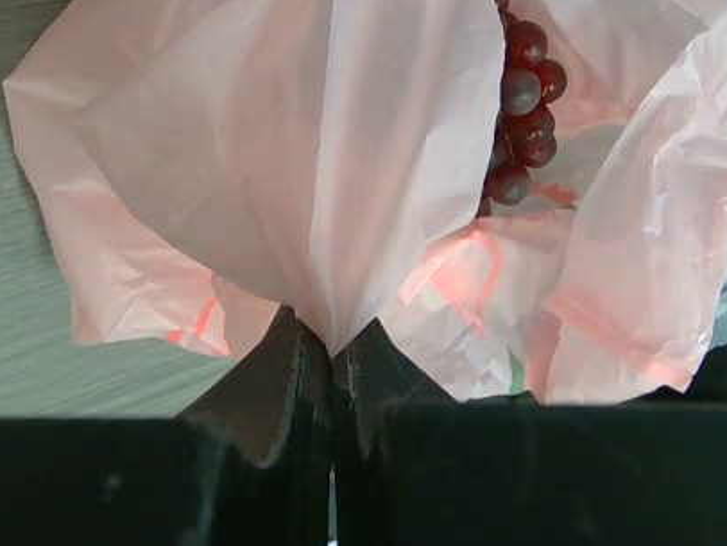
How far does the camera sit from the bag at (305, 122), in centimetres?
12.5 centimetres

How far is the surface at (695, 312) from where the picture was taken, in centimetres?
27.3 centimetres

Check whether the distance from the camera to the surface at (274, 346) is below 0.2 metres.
Yes

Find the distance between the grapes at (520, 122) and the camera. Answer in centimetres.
28.9 centimetres

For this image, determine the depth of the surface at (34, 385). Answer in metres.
0.320 metres

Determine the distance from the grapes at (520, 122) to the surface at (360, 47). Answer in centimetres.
17.3 centimetres

